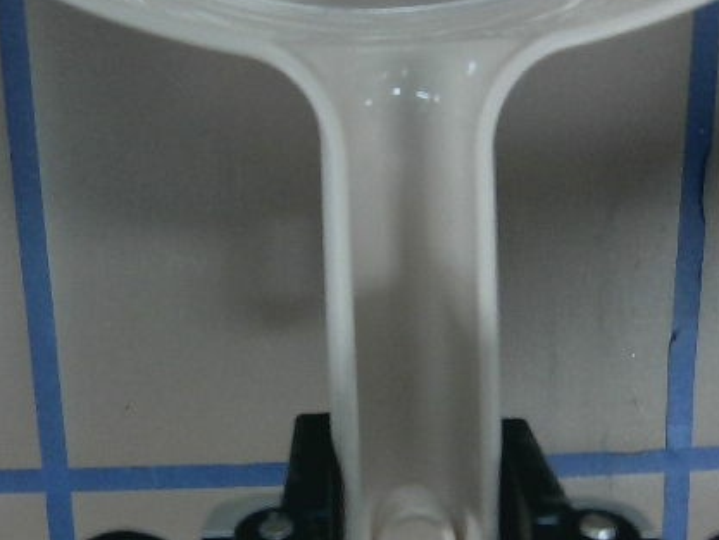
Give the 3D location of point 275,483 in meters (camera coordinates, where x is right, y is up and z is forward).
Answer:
(-0.032, -0.082, 0.310)

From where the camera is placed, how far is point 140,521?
0.311m

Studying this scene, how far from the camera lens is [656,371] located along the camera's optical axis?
305mm

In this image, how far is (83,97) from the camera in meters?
0.277

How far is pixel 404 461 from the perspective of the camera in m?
0.151

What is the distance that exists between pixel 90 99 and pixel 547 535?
0.223 metres

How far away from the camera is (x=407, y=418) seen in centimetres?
15.1

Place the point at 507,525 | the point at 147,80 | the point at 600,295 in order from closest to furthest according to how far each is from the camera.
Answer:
the point at 507,525 < the point at 147,80 < the point at 600,295

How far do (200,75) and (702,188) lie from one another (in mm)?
183

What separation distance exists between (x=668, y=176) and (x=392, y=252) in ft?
0.580

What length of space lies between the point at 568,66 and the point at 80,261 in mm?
186

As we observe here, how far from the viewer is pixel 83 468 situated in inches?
12.05

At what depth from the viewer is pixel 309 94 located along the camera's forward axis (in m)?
0.146

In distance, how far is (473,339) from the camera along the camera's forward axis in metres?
0.147

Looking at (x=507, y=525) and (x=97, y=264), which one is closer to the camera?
(x=507, y=525)

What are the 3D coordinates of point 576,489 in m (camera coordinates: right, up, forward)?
(0.085, -0.085, 0.314)

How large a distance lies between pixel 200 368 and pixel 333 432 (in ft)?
0.537

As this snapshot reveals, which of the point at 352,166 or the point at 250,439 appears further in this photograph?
the point at 250,439

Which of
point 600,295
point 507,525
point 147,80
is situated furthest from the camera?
point 600,295

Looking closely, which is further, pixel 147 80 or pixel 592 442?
pixel 592 442

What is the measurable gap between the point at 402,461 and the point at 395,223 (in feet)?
0.146

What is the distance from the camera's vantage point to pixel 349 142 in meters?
0.148

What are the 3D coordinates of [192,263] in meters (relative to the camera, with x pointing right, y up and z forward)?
(-0.060, 0.003, 0.290)
